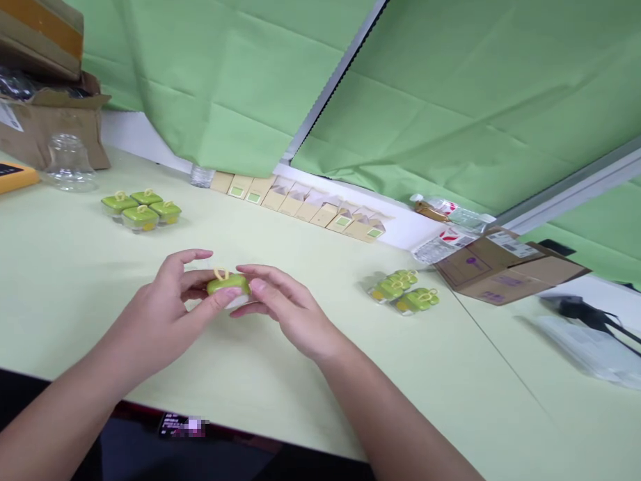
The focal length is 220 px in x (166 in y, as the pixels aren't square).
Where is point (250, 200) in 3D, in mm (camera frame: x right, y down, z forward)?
(-198, -152, 592)

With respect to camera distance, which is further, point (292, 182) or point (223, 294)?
point (292, 182)

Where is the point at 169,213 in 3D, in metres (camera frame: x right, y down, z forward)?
(-0.268, -0.064, 0.339)

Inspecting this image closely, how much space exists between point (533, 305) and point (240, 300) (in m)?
0.994

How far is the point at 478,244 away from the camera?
2.393 ft

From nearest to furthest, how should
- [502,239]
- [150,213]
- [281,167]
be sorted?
[150,213], [281,167], [502,239]

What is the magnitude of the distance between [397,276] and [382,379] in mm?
312

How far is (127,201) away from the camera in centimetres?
29.9

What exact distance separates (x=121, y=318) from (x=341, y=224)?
1.898ft

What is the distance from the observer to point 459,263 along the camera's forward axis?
0.726 metres

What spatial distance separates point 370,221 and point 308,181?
0.785ft

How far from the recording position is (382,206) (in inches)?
26.32

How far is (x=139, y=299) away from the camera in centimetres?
15.6

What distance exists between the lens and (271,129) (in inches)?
18.33

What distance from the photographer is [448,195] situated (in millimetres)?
803

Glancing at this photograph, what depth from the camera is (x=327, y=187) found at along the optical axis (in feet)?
2.022

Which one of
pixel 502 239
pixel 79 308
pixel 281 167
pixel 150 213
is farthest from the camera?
pixel 502 239

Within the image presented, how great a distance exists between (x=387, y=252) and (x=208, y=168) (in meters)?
0.604

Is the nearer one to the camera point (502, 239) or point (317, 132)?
point (317, 132)

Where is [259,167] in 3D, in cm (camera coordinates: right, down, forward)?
(-15.1, -24.0, 51.4)

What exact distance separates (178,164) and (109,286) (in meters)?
0.516

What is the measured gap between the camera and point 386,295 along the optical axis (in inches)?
18.14

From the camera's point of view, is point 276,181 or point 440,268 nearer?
point 276,181
